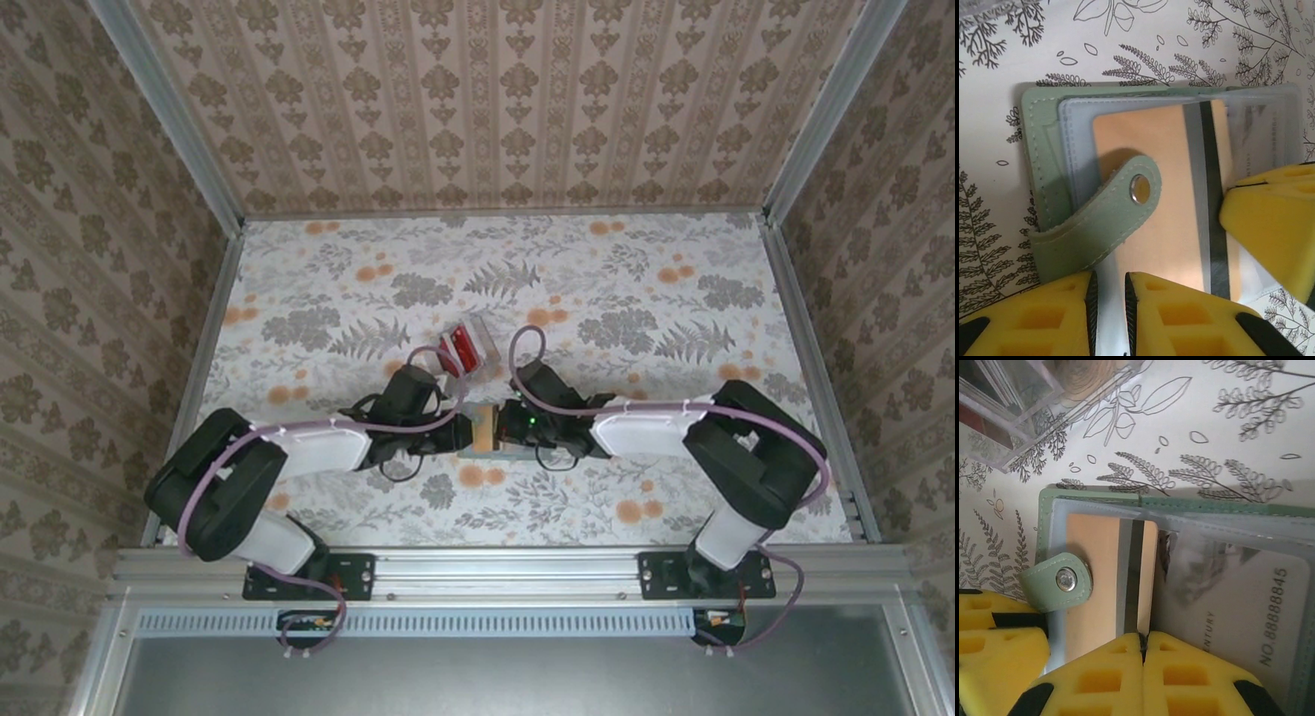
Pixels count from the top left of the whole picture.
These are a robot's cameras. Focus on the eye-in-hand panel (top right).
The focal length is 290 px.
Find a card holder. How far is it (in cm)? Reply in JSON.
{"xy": [1040, 164], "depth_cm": 8.7}
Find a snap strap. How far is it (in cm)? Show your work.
Position in the image: (1120, 200)
Opposite edges: (1037, 268), (1160, 177)
Apparent span = √((1160 − 1037)² + (268 − 177)²) = 153 px
True span ≈ 5.0 cm
Distance = focal length × true span / apparent span = 290 × 5.0 / 153 = 9.5 cm
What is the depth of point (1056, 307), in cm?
6.9
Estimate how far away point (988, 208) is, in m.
0.082
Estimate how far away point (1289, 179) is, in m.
0.109
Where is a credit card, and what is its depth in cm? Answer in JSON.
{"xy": [1164, 148], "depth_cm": 10.8}
